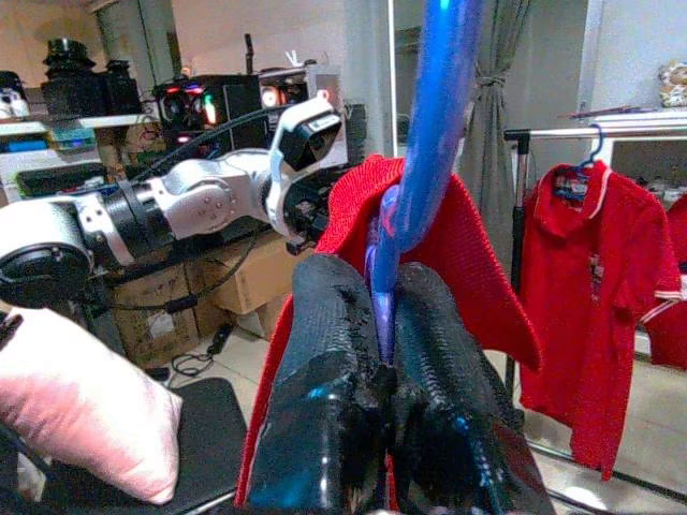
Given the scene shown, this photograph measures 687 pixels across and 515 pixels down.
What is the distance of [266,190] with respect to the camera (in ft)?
1.294

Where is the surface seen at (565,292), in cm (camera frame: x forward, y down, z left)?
(95.2, 8.7, -49.5)

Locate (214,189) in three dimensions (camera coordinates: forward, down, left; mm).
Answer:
(383, -57, 115)

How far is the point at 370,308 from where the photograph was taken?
74mm

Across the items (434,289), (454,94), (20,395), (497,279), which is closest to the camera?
(454,94)

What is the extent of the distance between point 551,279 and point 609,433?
1.088 ft

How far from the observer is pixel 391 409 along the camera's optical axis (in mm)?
63

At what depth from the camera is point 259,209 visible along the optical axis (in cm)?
41.1

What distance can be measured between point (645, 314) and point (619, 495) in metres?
0.519

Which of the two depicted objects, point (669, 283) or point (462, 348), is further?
point (669, 283)

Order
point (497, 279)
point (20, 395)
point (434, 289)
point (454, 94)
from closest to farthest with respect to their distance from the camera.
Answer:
point (454, 94) → point (434, 289) → point (497, 279) → point (20, 395)

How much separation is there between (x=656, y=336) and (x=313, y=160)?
2.820 feet

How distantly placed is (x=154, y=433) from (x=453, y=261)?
2.778ft

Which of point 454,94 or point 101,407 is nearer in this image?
point 454,94

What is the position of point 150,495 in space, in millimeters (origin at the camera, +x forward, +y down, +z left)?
(753, 426, 339)

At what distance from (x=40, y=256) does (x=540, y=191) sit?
93.1 cm

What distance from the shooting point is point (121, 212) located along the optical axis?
14.18 inches

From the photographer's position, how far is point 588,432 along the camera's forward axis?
2.870 feet

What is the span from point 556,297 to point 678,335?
0.228 m

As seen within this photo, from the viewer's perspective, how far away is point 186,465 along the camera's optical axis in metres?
0.827

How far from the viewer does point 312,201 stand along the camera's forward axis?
0.369 meters

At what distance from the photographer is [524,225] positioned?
961mm

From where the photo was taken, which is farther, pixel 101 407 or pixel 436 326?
pixel 101 407
